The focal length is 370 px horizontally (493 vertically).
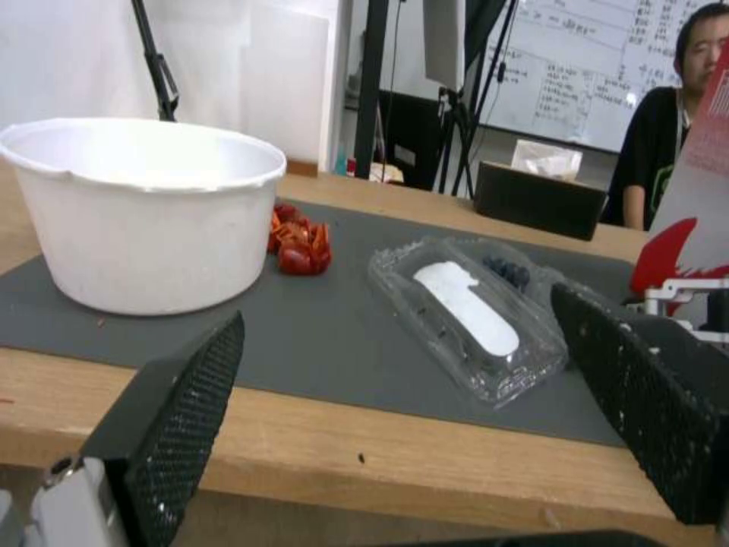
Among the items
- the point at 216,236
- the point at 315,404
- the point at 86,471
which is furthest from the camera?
the point at 216,236

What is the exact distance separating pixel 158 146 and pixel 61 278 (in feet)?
0.566

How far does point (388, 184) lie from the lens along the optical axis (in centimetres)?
83.2

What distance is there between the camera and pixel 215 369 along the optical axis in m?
0.095

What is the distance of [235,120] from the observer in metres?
0.795

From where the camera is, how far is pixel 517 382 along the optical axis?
300 mm

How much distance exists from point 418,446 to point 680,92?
81.75 inches

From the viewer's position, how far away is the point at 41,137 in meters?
0.323

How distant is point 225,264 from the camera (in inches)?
12.53

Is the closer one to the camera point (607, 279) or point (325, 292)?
point (325, 292)

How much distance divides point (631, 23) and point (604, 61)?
0.693ft

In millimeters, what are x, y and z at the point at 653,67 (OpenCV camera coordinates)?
(1940, -1052, 2449)

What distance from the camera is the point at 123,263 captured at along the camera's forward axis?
27.7 centimetres

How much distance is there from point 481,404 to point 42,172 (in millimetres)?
334

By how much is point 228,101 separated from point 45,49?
0.362 m

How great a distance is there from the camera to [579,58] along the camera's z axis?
243.8cm

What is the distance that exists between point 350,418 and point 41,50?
2.966ft

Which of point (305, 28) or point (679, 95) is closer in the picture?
point (305, 28)

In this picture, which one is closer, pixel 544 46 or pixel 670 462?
pixel 670 462

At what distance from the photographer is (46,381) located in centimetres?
23.7

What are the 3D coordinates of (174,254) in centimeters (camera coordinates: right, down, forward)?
(-14.7, -1.2, 28.5)

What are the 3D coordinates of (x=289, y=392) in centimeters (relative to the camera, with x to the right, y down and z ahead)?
(-5.2, 6.1, 26.0)

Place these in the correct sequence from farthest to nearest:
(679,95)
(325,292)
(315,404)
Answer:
1. (679,95)
2. (325,292)
3. (315,404)
